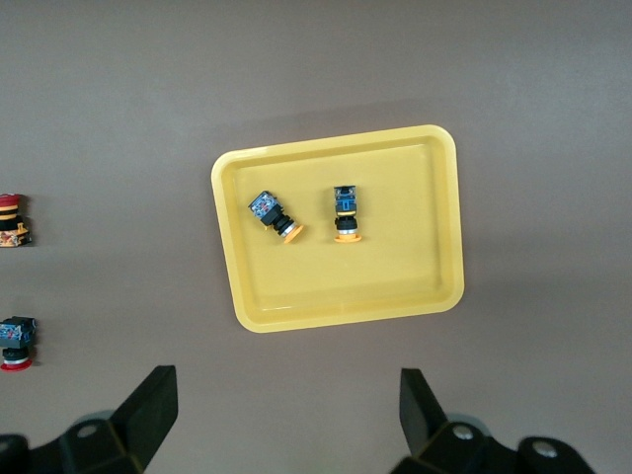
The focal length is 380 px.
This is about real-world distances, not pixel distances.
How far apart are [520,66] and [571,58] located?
6.7 centimetres

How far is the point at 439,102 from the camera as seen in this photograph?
523 mm

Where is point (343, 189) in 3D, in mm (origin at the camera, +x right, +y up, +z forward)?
(33, 67, 517)

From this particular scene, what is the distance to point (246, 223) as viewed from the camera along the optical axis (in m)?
0.56

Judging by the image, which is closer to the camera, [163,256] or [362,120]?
[362,120]

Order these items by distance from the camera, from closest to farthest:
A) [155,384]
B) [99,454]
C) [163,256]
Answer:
1. [99,454]
2. [155,384]
3. [163,256]

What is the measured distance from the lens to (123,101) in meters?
0.54

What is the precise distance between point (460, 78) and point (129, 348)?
63.6cm

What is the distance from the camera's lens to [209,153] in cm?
54.5

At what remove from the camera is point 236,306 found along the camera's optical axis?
0.56 meters

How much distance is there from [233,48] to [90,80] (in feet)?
0.68

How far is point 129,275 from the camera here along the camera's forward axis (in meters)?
0.58

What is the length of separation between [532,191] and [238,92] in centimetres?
43.8

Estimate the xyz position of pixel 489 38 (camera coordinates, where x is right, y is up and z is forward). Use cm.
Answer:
(22.9, 26.8, 50.7)

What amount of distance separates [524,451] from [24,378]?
2.511 ft

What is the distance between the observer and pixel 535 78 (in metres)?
0.51

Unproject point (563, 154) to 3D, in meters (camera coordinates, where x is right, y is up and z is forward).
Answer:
(0.343, 0.118, 0.531)

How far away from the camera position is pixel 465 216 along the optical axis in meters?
0.55

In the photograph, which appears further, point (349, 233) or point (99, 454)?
point (349, 233)

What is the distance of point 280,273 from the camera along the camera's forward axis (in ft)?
1.88

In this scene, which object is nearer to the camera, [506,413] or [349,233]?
[349,233]

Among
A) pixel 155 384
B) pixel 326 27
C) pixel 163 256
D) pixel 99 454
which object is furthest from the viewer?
pixel 163 256

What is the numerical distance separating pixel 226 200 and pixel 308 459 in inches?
17.51
